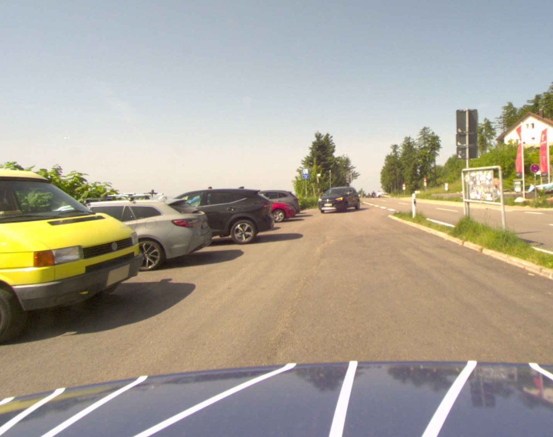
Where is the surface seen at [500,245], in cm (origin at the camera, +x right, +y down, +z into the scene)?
(464, 59, 649)

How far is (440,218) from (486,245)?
887 centimetres

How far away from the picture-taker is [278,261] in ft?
27.2

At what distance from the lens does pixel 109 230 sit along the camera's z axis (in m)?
5.94

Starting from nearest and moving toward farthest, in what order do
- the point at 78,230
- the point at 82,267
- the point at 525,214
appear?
the point at 82,267
the point at 78,230
the point at 525,214

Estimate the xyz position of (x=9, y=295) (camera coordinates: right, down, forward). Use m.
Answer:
(-2.62, 0.75, 4.42)

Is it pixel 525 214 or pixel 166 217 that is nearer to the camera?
pixel 166 217

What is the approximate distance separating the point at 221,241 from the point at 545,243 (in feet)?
29.0

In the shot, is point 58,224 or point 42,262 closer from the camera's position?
point 42,262

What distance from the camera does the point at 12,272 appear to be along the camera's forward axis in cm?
440

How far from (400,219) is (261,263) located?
8.79 m

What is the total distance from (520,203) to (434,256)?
65.5ft

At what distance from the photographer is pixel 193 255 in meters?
7.82

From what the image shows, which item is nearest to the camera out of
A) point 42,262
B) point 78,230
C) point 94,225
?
point 42,262

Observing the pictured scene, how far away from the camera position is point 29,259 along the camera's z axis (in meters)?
4.45

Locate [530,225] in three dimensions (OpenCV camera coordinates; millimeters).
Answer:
(9545, 335, 11491)

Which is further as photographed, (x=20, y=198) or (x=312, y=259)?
(x=312, y=259)

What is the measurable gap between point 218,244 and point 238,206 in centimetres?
201

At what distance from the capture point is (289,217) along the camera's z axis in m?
16.8

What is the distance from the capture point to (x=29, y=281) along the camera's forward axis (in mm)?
4419

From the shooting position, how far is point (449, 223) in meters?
13.6

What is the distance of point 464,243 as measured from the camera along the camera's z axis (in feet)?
26.4

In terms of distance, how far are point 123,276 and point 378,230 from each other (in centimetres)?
958
